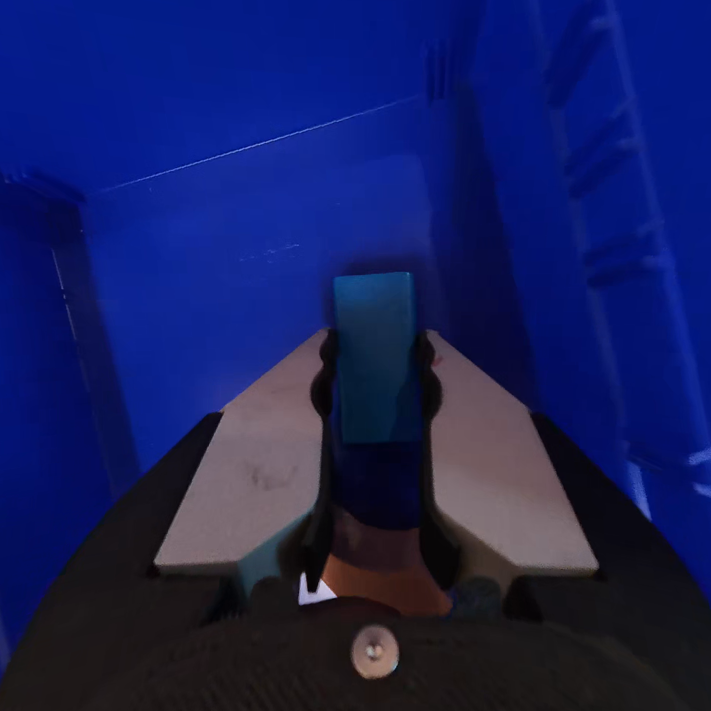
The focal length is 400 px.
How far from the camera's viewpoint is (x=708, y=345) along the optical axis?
0.069 metres

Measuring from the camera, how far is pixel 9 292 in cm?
16.1

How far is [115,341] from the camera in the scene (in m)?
0.179

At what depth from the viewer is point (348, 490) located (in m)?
0.162

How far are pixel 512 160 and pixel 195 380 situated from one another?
146 millimetres

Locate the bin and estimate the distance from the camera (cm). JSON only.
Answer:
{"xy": [232, 61], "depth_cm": 13.0}

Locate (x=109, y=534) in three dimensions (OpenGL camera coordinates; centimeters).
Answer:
(-4.1, -3.0, -6.9)

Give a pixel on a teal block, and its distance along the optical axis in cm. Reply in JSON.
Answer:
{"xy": [374, 358], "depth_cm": 13.0}

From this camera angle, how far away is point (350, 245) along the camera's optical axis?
0.162m

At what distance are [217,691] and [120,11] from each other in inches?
5.79

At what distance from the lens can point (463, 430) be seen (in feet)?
0.285

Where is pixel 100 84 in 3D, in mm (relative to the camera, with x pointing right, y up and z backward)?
(-75, 80, -129)

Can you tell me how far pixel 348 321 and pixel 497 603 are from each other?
9.1 centimetres

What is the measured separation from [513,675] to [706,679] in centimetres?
2.6

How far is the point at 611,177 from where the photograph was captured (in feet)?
0.279

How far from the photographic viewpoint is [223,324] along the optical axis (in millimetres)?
171
